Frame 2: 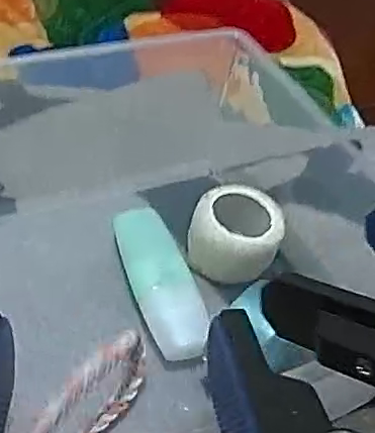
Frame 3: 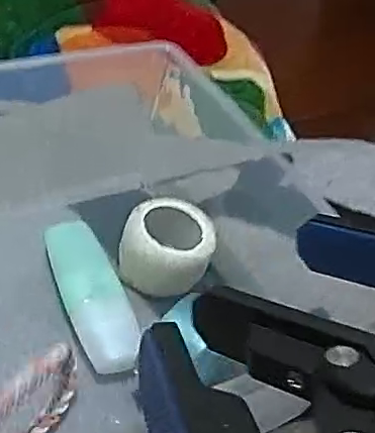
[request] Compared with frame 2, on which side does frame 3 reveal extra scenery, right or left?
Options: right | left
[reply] right
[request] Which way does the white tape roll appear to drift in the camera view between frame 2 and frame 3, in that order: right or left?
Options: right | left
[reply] left
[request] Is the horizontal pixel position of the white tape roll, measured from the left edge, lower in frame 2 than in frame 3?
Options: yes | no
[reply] no
